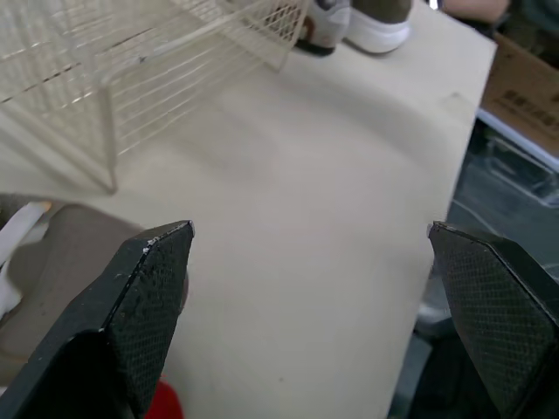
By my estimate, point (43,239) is 7.0 in from the camera.
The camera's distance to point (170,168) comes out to 11.5 in.
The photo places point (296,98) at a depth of 15.5 in.
